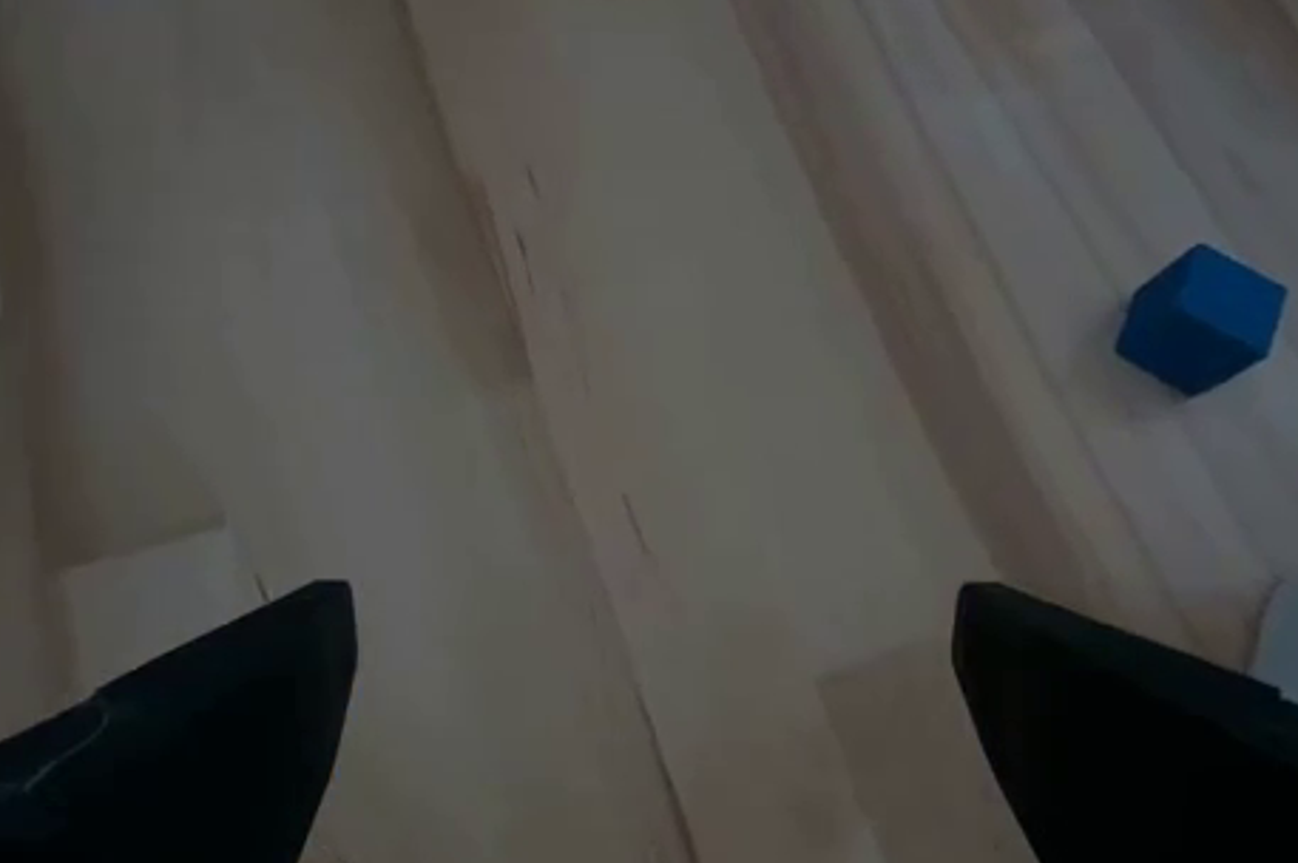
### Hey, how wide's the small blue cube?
0.040 m.

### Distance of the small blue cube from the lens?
0.274 m.

